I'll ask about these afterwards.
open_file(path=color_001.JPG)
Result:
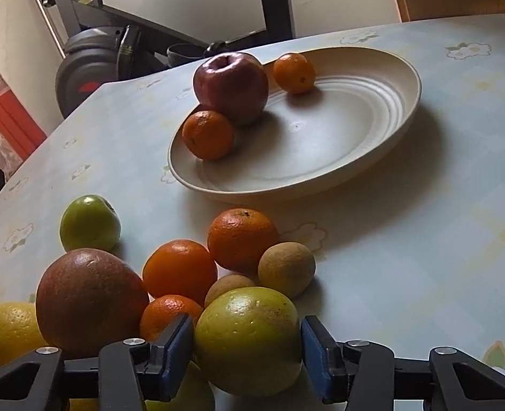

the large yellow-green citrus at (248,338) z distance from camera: 121 mm
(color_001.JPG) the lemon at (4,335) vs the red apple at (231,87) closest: the lemon
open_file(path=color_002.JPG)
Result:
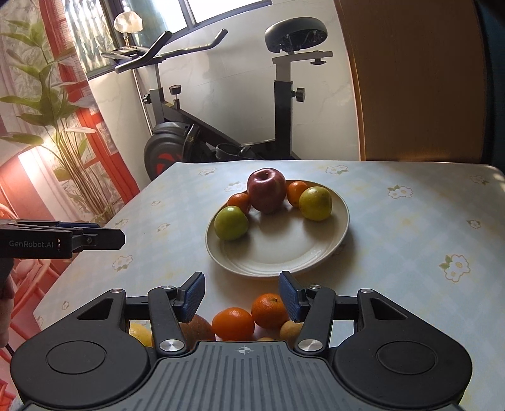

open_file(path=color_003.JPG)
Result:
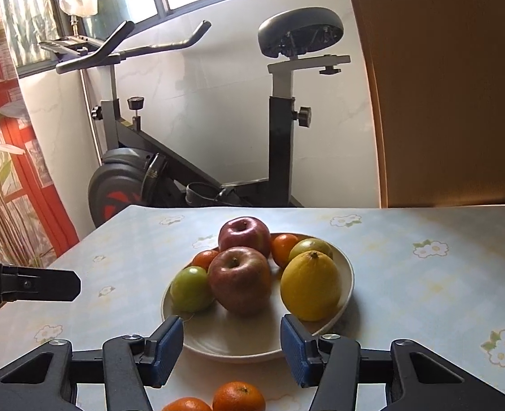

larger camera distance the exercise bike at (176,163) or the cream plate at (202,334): the exercise bike
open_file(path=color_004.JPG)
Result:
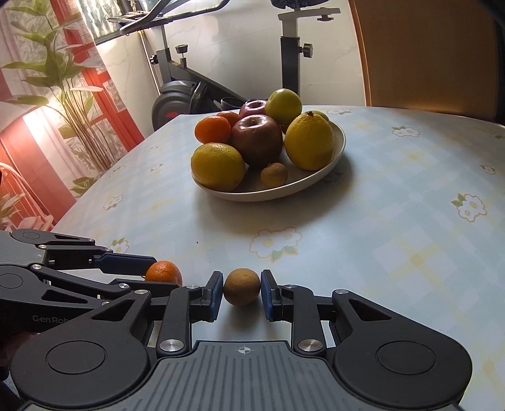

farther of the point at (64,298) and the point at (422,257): the point at (422,257)
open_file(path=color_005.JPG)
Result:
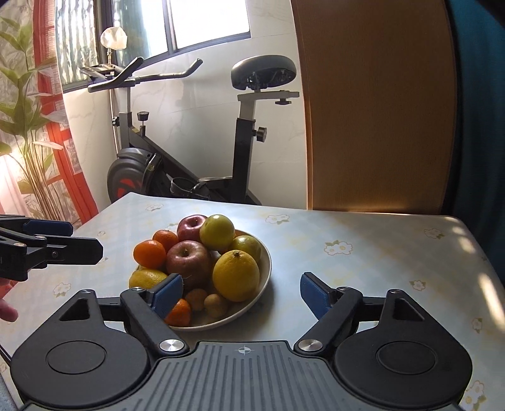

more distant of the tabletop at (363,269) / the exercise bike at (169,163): the exercise bike
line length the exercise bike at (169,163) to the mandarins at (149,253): 756 mm
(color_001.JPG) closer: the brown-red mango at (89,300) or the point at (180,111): the brown-red mango at (89,300)
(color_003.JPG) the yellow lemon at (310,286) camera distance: 269 mm
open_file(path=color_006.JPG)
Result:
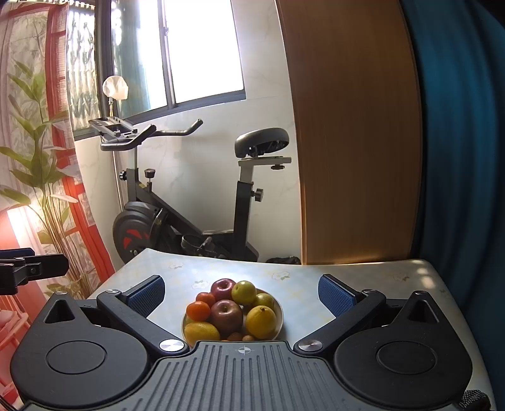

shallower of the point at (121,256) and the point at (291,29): the point at (291,29)
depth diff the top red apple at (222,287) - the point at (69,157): -284 mm
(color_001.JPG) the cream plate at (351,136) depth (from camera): 268 mm
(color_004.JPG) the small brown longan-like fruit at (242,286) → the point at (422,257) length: 142 mm
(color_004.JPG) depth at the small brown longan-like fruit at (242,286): 137 mm
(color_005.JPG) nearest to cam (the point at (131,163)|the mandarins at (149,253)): the mandarins at (149,253)
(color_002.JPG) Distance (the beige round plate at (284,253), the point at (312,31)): 653 mm
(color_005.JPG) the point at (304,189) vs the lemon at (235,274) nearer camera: the lemon at (235,274)
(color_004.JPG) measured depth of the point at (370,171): 231 mm
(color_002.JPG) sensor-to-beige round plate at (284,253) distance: 291 mm
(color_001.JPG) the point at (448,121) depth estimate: 250 mm
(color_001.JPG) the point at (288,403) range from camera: 155 mm
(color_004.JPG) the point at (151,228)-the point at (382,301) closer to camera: the point at (382,301)
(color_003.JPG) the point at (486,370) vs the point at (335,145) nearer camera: the point at (486,370)
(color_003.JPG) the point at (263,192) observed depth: 953 mm
